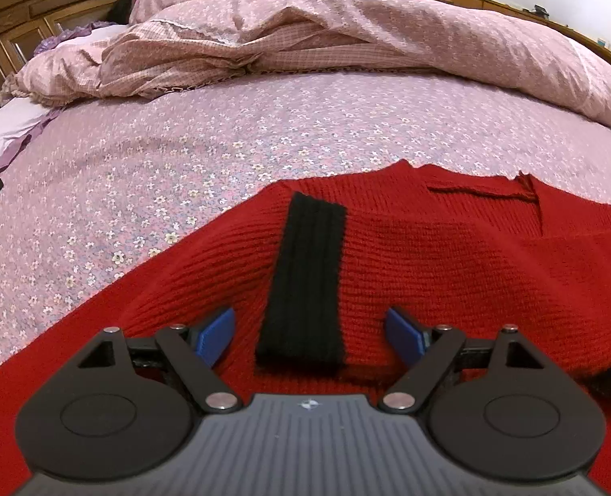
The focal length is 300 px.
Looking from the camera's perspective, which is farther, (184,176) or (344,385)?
(184,176)

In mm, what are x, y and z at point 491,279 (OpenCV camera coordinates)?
(103, 18, 145)

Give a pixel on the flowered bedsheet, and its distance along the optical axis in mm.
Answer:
[159,166], 278 mm

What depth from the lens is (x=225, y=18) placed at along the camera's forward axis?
413mm

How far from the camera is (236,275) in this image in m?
0.153

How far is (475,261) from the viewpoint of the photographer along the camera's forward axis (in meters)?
0.152

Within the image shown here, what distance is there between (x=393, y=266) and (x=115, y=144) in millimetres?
368

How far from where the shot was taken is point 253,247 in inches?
6.38

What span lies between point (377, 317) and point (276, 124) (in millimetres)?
267

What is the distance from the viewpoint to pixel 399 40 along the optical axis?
0.417 metres

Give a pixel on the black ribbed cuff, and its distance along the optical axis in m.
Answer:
(307, 286), 0.153 m

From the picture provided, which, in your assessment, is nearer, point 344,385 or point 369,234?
point 344,385

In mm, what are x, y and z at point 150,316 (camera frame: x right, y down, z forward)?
(-71, 31, 122)

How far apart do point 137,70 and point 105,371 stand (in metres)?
0.566

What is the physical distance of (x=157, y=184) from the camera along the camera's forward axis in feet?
0.835

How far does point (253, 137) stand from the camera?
12.18 inches

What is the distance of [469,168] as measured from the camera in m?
0.269

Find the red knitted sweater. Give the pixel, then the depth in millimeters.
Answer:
(432, 262), 161 millimeters

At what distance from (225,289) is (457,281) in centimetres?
12.5

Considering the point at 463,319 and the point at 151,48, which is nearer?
the point at 463,319
